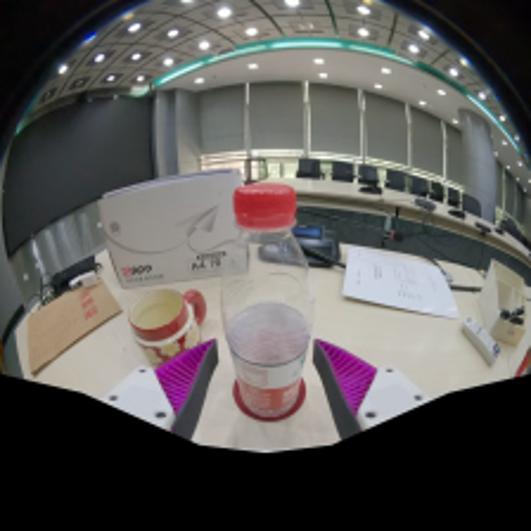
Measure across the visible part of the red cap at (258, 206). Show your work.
Real span ~ 2.9 cm
Edges: (235, 206), (295, 206)
Span in the image = 295 - 235 = 60 px
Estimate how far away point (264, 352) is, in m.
0.118
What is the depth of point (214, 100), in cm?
378.8
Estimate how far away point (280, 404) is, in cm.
16.5
